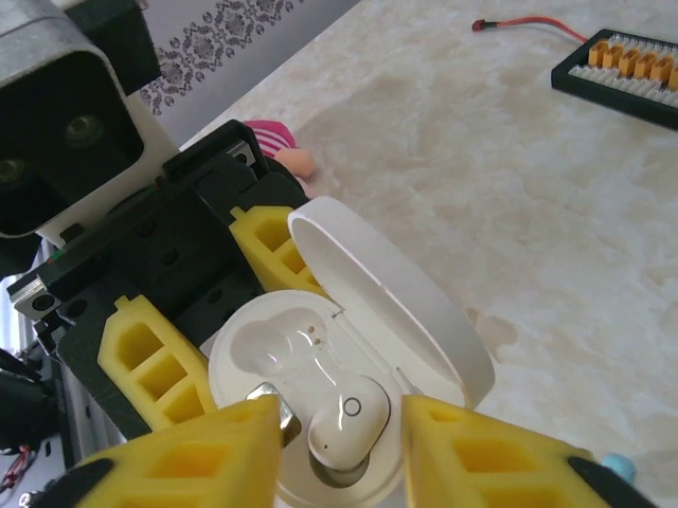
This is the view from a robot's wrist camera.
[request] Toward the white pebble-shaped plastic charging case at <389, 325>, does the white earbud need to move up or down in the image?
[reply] up
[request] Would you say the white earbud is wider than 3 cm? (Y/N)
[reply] N
